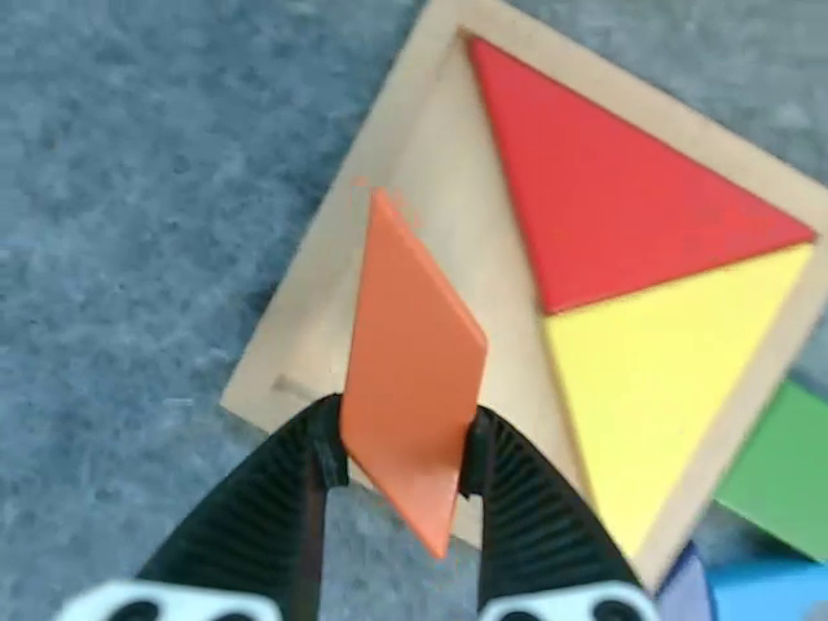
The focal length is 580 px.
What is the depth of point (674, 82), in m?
0.15
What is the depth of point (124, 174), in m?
0.15
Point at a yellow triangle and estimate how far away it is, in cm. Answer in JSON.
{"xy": [651, 361], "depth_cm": 14.6}
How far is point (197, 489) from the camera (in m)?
0.16
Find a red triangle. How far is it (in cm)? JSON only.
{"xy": [622, 216], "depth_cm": 14.2}
